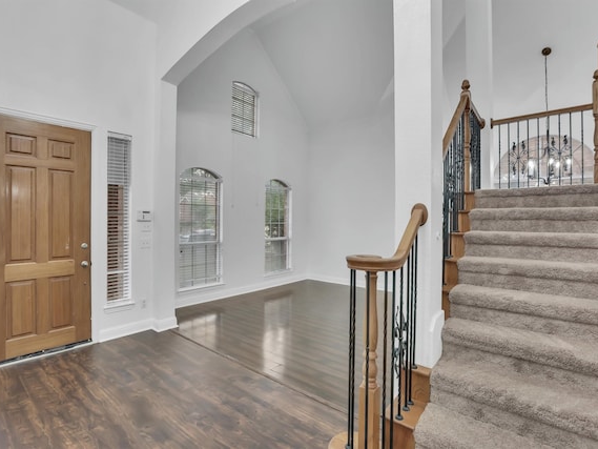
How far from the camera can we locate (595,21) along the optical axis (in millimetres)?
5801

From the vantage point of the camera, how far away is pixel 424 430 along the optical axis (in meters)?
1.67

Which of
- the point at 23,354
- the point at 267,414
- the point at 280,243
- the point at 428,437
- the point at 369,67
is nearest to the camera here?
the point at 428,437

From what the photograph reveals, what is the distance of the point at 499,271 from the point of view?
7.82ft

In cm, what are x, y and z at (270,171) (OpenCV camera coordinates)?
(-59, -107, 685)

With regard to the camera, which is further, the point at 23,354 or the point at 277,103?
the point at 277,103

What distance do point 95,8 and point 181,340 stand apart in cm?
383

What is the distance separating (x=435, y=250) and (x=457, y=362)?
671 mm

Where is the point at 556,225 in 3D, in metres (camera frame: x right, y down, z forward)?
(2.00, 0.01, 2.67)

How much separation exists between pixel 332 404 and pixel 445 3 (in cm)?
556

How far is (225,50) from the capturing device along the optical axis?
19.4 feet

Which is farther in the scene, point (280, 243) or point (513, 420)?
point (280, 243)

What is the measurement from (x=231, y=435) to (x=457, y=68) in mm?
6763

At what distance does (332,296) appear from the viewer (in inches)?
242

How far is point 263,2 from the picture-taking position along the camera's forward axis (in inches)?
122

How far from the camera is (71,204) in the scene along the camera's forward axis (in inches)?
138

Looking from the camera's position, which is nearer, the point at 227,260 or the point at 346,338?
the point at 346,338

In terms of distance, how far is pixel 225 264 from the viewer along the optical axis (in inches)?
237

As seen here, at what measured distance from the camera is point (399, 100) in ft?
7.18

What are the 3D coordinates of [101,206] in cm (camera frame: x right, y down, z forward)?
(-224, -20, 373)

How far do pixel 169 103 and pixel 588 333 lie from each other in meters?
4.49

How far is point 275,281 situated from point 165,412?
184 inches

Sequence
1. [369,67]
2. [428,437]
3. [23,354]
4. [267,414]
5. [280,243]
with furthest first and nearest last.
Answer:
1. [280,243]
2. [369,67]
3. [23,354]
4. [267,414]
5. [428,437]
